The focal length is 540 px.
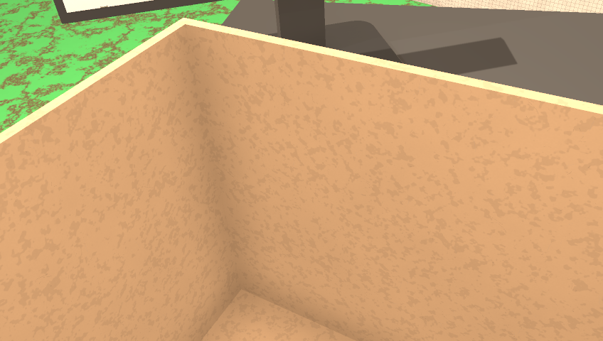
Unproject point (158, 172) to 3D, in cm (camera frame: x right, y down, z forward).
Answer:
(-7.7, 0.1, 28.9)

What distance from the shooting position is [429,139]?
9.48 inches

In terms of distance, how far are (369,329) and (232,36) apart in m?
0.211

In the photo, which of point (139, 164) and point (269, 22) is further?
point (269, 22)

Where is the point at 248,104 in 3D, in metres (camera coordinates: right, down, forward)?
(-0.028, -0.035, 0.287)

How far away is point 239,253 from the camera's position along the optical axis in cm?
38.4

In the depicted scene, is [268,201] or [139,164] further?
[268,201]

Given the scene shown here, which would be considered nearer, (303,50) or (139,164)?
(303,50)

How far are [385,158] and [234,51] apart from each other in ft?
0.299

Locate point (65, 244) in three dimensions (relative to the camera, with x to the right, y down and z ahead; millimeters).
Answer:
(-108, 34, 246)

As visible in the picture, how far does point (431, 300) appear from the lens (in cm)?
30.7

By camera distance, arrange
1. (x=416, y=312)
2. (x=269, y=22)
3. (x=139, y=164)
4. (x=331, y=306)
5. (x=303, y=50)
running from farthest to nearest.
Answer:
(x=269, y=22) → (x=331, y=306) → (x=416, y=312) → (x=139, y=164) → (x=303, y=50)

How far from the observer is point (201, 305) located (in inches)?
14.54

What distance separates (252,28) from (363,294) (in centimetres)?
52.6

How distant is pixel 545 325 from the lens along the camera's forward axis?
27.3cm

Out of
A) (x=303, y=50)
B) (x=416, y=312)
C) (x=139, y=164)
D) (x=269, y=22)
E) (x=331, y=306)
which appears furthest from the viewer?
(x=269, y=22)

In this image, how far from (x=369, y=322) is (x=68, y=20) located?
44.7cm

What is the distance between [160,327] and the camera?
333 millimetres

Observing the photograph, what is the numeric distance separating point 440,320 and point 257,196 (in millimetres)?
130

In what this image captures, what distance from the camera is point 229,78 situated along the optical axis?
11.11 inches

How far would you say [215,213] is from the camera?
1.151 ft

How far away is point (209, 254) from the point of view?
0.359 meters

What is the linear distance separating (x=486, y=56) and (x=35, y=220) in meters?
0.579
